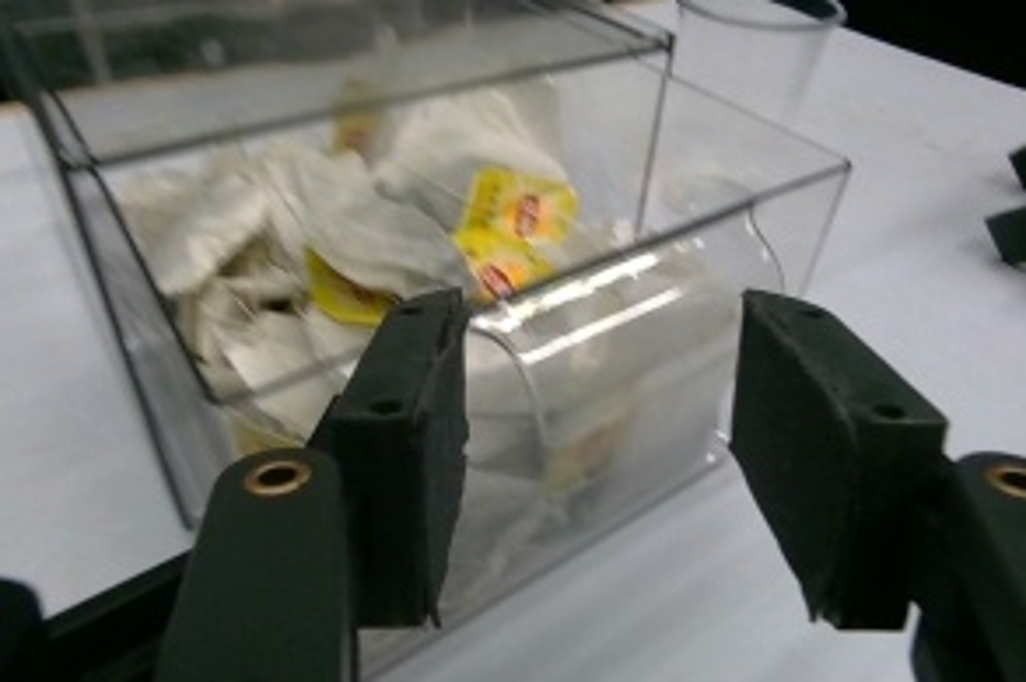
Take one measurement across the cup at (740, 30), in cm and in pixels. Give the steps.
True span ≈ 6.3 cm
Opposite edges: (677, 1), (817, 65)
Span in the image = √((817 − 677)² + (65 − 1)²) = 154 px
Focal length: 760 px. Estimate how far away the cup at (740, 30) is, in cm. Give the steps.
Depth = focal length × true span / span in the image = 760 × 6.3 / 154 = 31.1 cm
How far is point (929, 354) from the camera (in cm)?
28.6
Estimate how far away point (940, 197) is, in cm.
38.6
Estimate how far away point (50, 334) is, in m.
0.263
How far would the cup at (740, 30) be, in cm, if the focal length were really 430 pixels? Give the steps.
Depth = focal length × true span / span in the image = 430 × 6.3 / 154 = 17.6 cm
